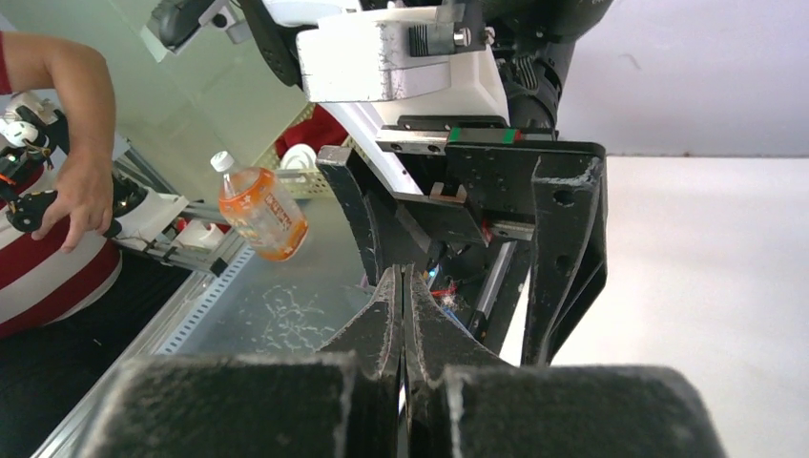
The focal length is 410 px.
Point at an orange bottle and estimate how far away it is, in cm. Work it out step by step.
Location: (259, 209)
Opposite edges: (216, 155), (295, 253)
Size in the image = sqrt((295 - 216)^2 + (253 - 155)^2) = 126 px
Physical size ≈ 20.1 cm
Distance = focal length * physical size / size in the image = 410 * 20.1 / 126 = 65.4 cm
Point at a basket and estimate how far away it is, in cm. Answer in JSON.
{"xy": [304, 181], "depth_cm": 77.6}
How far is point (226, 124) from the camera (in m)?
1.885
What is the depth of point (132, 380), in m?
0.032
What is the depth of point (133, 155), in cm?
186.1
